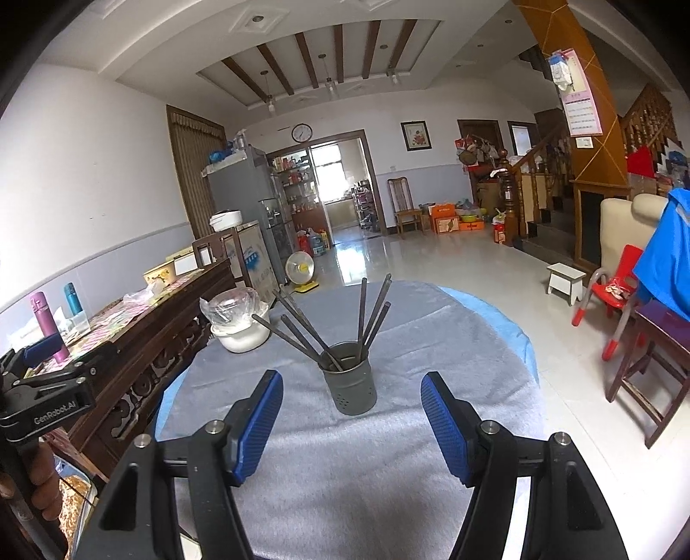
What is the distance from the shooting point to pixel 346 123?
12.541 feet

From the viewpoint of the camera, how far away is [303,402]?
461mm

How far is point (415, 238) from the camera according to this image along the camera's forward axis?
4.020 meters

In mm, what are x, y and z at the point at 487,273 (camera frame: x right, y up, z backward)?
(1285, 279, -2228)

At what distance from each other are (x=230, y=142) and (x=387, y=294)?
133.43 inches

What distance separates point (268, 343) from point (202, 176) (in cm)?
287.1

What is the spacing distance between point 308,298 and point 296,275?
1.892m

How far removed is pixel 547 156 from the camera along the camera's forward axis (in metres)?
2.175

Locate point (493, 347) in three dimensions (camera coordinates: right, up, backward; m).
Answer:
(0.274, -0.084, -0.449)

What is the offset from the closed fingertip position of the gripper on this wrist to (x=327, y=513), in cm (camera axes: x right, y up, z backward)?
(-2.8, -22.3, -12.2)

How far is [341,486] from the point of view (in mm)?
288

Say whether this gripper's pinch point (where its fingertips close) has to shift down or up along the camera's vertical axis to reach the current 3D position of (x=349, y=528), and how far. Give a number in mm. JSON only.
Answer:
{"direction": "down", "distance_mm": 227}

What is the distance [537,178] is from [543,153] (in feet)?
1.197

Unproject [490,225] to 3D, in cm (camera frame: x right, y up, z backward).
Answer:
(237.9, 131.0, -388.0)

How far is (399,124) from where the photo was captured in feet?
12.551

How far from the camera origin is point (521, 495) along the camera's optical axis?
0.644ft

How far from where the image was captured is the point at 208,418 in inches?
17.90

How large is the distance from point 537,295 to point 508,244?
1.463m

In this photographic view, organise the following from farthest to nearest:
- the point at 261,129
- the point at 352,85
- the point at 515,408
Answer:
the point at 261,129 > the point at 352,85 > the point at 515,408

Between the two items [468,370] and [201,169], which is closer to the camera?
[468,370]

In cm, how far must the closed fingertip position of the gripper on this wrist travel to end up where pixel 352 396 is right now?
28.1

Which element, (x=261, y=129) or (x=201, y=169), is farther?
(x=261, y=129)

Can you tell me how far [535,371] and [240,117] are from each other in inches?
185.76

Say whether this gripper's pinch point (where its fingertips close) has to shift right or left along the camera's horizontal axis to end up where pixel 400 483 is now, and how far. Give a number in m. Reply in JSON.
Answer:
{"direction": "right", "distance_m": 0.064}

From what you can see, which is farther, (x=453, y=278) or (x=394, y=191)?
(x=394, y=191)

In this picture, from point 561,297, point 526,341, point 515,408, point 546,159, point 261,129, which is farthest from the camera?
point 261,129

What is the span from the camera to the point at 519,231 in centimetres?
263.4
